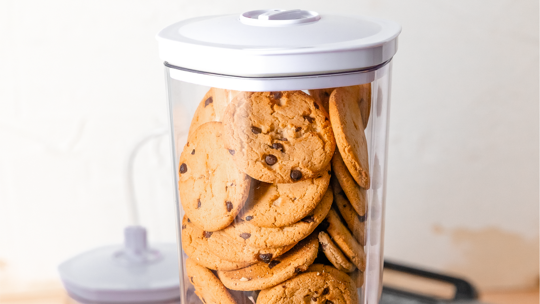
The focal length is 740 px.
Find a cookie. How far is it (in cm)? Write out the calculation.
Position in the image: (278, 135)
Edge pixels: (222, 120), (333, 151)
Size in the image = √((333 - 222)² + (151 - 120)²) = 115 px
Physical size ≈ 6.5 cm
Distance = focal length × physical size / size in the image = 740 × 6.5 / 115 = 41.8 cm
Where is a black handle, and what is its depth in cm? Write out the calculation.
Position in the image: (456, 282)
Edge pixels: (385, 261), (476, 293)
Size in the image = √((476 - 385)² + (293 - 261)²) = 96 px
Physical size ≈ 8.1 cm
Distance = focal length × physical size / size in the image = 740 × 8.1 / 96 = 62.4 cm
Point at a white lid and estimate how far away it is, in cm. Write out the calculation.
Position in the image: (280, 44)
Edge pixels: (161, 44), (396, 42)
Size in the image = √((396 - 161)² + (44 - 42)²) = 235 px
Physical size ≈ 13.1 cm
Distance = focal length × physical size / size in the image = 740 × 13.1 / 235 = 41.3 cm
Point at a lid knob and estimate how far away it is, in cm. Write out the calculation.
Position in the image: (278, 18)
Edge pixels: (240, 18), (320, 17)
Size in the image = √((320 - 240)² + (18 - 17)²) = 80 px
Physical size ≈ 4.8 cm
Distance = focal length × physical size / size in the image = 740 × 4.8 / 80 = 44.4 cm
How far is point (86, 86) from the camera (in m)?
0.671
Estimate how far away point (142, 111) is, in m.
0.681
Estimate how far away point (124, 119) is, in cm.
68.6
